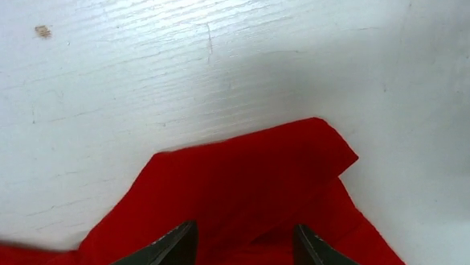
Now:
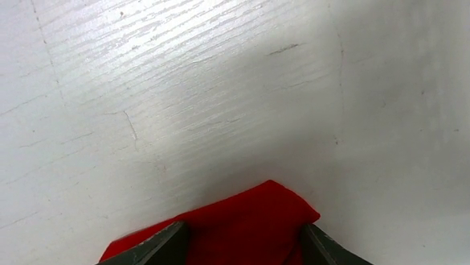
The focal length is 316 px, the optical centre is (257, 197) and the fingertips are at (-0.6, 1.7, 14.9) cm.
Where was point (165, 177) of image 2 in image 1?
[228, 95]
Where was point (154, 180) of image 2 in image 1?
[217, 96]
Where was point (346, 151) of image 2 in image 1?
[390, 99]
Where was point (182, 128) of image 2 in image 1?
[255, 50]
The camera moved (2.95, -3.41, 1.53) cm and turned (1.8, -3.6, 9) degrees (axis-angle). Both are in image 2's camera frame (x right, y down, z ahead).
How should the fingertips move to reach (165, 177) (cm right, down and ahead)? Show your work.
Match in image 1: (228, 95)
Lens distortion: small
Without the rotation = (228, 95) rotated by (-1.8, 3.6, -9) degrees = (233, 110)
Parallax in x = 233 - 165 = 68 px
Pixels from centre = 233 - 257 = -24 px
Depth = (focal length * move right - pixels from centre * move ahead) / parallax = (316 * 2.95 - (-24) * 1.53) / 68 = (932.2 - (-36.72)) / 68 = 968.92 / 68 = 14.2 cm
Right of the camera = (x - centre x) * depth / focal length = (165 - 257) * 14.2 / 316 = -4.1 cm
Down from the camera = (y - centre y) * depth / focal length = (177 - 197) * 14.2 / 316 = -0.9 cm
Offset = (right, down, depth) - fingertips = (-4.1, -0.9, 14.2) - (-0.6, 1.7, 14.9) = (-3.5, -2.6, -0.7) cm
Would closing now pinch that exact spot? no
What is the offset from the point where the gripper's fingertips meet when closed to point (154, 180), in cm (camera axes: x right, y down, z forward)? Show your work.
Match in image 1: (217, 96)
Lens distortion: small
Without the rotation = (217, 96) rotated by (-1.8, 3.6, -9) degrees = (223, 113)
Parallax in x = 223 - 154 = 69 px
Pixels from centre = 223 - 257 = -34 px
Depth = (focal length * move right - pixels from centre * move ahead) / parallax = (316 * 2.95 - (-34) * 1.53) / 69 = (932.2 - (-52.02)) / 69 = 984.22 / 69 = 14.3 cm
Right of the camera = (x - centre x) * depth / focal length = (154 - 257) * 14.3 / 316 = -4.7 cm
Down from the camera = (y - centre y) * depth / focal length = (180 - 197) * 14.3 / 316 = -0.8 cm
Offset = (right, down, depth) - fingertips = (-4.7, -0.8, 14.3) - (-0.6, 1.7, 14.9) = (-4.1, -2.5, -0.6) cm
Would closing now pinch that exact spot? no
